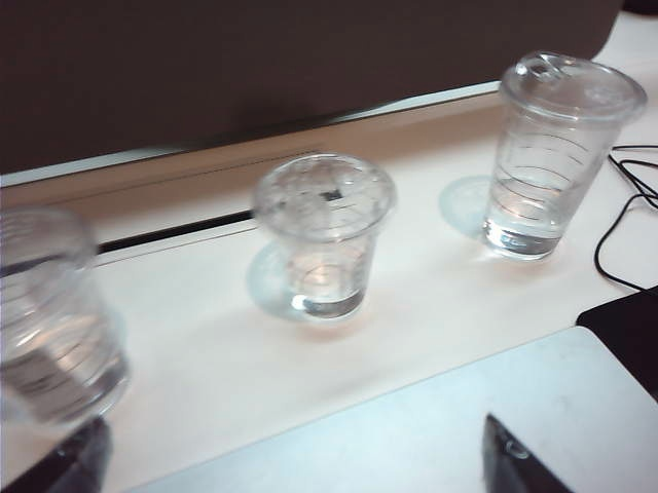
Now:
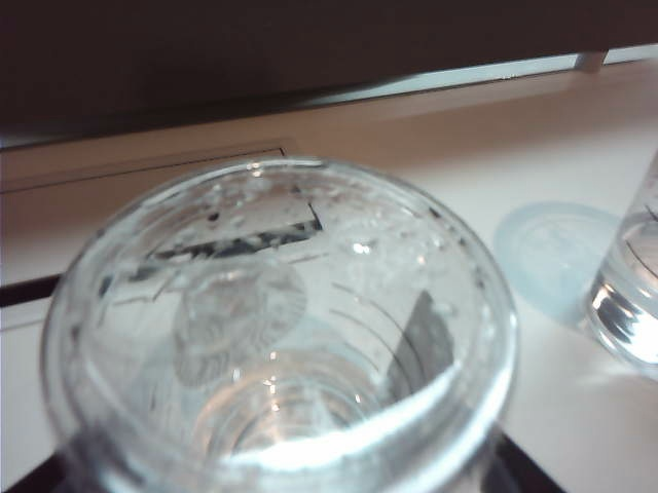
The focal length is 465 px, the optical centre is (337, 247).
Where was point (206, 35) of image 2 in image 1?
[272, 87]
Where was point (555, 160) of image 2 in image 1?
[487, 150]
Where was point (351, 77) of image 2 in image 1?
[358, 103]
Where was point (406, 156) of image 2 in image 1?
[393, 151]
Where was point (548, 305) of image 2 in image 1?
[462, 228]
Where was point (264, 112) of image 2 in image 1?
[305, 128]
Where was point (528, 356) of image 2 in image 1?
[446, 250]
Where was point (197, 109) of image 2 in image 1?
[265, 128]
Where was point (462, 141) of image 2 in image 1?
[429, 140]
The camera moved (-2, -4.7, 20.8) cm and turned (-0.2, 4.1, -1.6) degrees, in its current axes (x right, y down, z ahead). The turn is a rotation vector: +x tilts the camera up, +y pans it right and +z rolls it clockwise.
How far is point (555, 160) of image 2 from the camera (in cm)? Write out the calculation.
Same point in image 1: (487, 150)
Lens distortion: small
Corrected for the turn = (487, 150) rotated by (0.2, -4.1, 1.6) degrees = (454, 154)
Disparity in x = 454 - 555 = -101 px
Pixels from centre = 454 - 337 = 117 px
Depth = (focal length * move right - pixels from centre * move ahead) / disparity = (465 * (-2) - 117 * 20.8) / (-101) = (-930 - 2433.6) / (-101) = -3363.6 / (-101) = 33.3 cm
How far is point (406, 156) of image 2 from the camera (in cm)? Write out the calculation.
Same point in image 1: (393, 151)
Lens distortion: small
Corrected for the turn = (393, 151) rotated by (0.2, -4.1, 1.6) degrees = (362, 151)
Disparity in x = 362 - 406 = -44 px
Pixels from centre = 362 - 337 = 25 px
Depth = (focal length * move right - pixels from centre * move ahead) / disparity = (465 * (-2) - 25 * 20.8) / (-44) = (-930 - 520) / (-44) = -1450 / (-44) = 33.0 cm
